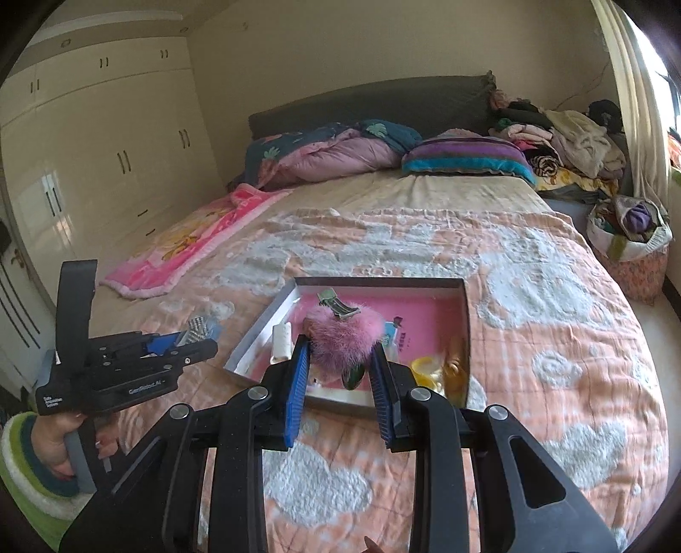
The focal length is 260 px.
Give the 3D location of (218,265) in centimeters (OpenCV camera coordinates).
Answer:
(-34.6, -3.9, 70.3)

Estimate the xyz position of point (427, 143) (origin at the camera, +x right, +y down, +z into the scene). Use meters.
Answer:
(0.425, -0.652, 1.081)

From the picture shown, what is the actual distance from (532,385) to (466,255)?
31.9cm

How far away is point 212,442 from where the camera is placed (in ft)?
0.200

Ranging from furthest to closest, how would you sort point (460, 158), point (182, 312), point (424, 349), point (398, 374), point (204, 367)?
point (460, 158), point (182, 312), point (204, 367), point (424, 349), point (398, 374)

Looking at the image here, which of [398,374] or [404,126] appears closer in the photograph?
[398,374]

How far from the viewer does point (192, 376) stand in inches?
13.96

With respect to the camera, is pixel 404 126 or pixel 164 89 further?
pixel 164 89

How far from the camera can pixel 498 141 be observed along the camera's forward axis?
94.2 centimetres

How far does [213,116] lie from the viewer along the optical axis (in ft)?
7.479

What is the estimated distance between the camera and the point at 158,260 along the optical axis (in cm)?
85.2

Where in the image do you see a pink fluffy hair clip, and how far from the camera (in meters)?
(340, 336), 0.110 meters

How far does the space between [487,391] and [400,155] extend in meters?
1.251

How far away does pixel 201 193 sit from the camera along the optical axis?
8.216 ft

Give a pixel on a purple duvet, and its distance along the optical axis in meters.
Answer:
[340, 153], 1.271 meters

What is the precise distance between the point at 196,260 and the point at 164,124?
7.491ft

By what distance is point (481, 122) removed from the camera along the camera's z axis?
144.9 cm

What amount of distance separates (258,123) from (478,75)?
2008mm

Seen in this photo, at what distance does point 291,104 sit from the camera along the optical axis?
6.505 feet

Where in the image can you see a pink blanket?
[190,242]

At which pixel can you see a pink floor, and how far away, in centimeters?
(426, 314), 37.6 centimeters
